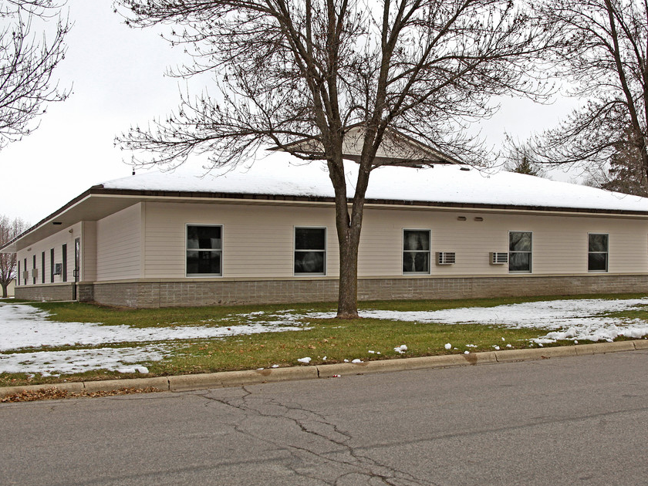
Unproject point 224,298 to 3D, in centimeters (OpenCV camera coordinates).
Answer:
(-308, 173, 2158)

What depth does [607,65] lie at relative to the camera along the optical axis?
2046cm

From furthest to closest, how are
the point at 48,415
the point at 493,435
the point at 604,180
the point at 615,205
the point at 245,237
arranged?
the point at 604,180, the point at 615,205, the point at 245,237, the point at 48,415, the point at 493,435

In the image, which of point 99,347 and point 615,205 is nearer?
point 99,347

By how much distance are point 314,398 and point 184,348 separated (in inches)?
155

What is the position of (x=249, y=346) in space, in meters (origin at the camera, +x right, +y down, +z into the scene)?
(-1.22, 1.70, 11.43)

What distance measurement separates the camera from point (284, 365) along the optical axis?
32.0 ft

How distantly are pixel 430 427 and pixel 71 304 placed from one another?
21738 mm

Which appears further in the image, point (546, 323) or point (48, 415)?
point (546, 323)

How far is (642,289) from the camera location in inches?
1105

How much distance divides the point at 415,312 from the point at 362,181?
423 cm

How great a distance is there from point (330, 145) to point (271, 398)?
8.45 metres

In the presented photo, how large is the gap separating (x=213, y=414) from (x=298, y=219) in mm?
15620

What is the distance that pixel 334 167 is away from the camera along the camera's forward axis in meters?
16.5

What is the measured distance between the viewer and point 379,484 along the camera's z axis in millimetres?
4815

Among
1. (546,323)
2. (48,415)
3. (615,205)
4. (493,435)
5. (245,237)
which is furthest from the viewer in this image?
(615,205)

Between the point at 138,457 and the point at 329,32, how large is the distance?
1204cm

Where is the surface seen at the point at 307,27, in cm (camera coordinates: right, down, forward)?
(-38, -496, 1593)

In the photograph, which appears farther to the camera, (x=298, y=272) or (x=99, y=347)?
(x=298, y=272)

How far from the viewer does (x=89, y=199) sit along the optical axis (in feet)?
66.0

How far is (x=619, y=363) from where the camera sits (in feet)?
34.3

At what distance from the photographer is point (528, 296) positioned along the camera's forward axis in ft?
83.3

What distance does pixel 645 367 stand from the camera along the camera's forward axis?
394 inches
